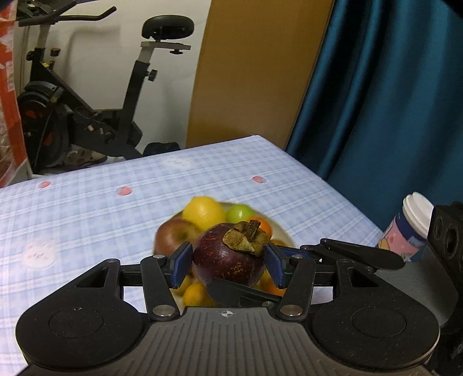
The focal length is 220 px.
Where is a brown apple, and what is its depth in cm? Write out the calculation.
Position in the image: (176, 231)
Opposite edges: (154, 242), (197, 227)
Size in the image = sqrt((197 - 154)^2 + (242 - 227)^2) = 46 px
True size: about 5.2 cm
Distance from the camera = focal length * true size / size in the image = 220 * 5.2 / 46 = 24.9 cm
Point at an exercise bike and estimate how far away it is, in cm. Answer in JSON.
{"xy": [57, 118], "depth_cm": 76.0}
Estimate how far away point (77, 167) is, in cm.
106.3
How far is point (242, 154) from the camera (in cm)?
52.9
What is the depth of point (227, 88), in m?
0.540
